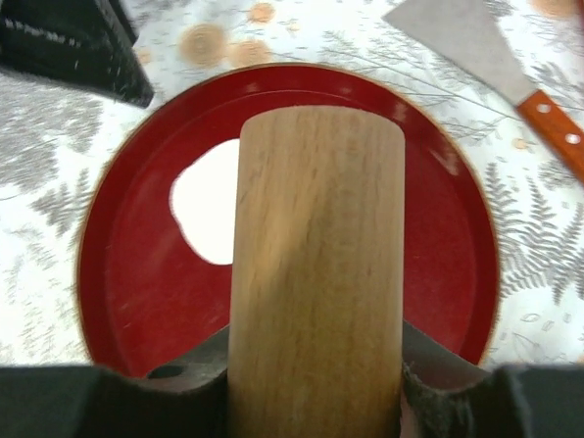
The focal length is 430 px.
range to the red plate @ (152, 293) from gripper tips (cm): 22
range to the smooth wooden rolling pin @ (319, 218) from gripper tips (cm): 7
